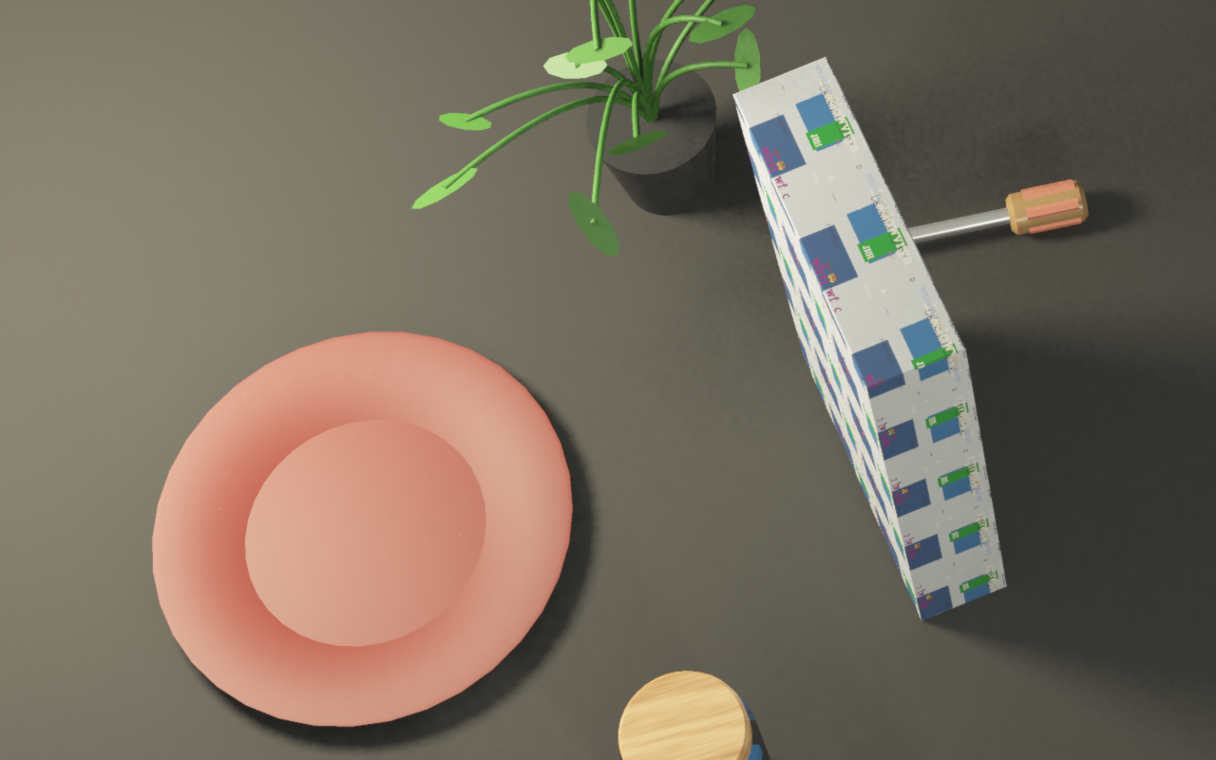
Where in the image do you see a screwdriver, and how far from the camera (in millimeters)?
(1018, 213), 1976 millimeters

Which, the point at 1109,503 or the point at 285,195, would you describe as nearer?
the point at 1109,503

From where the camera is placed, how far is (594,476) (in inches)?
77.72

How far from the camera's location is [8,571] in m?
2.015

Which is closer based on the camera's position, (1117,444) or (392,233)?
(1117,444)

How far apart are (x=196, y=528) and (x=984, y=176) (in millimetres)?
527

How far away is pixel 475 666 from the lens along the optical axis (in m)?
1.916

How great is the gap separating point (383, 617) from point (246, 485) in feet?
0.418

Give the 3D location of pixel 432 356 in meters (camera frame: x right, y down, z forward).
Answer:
(-0.107, -0.014, 2.014)

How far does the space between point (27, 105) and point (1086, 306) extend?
71.1 cm

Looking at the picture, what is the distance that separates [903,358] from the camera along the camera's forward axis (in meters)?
1.634

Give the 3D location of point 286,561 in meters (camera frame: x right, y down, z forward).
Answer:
(-0.193, 0.109, 1.980)

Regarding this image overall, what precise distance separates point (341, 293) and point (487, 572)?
224mm

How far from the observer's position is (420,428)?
6.577 feet

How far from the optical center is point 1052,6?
2065 mm

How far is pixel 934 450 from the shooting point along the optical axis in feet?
5.624

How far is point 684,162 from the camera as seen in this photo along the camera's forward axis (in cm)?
197.6
